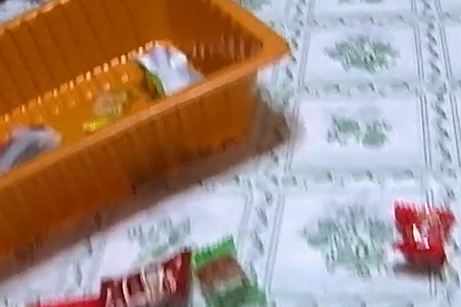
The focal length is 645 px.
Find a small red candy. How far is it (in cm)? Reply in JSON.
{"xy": [423, 236], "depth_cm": 29.4}
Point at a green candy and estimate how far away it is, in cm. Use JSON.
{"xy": [228, 284], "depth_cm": 30.8}
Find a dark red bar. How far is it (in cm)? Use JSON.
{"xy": [146, 296], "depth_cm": 31.7}
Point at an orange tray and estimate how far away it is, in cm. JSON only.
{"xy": [47, 215], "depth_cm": 37.3}
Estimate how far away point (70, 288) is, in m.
0.350
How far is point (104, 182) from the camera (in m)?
0.373
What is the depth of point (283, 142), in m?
0.385
